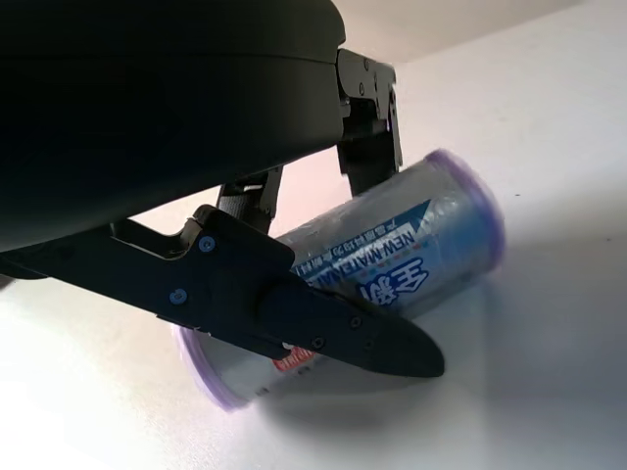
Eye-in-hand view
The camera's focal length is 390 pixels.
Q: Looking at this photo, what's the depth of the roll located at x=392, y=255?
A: Looks like 12.3 cm.
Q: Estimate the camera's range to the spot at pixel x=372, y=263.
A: The depth is 12.3 cm.
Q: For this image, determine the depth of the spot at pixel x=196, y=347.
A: 12.4 cm.
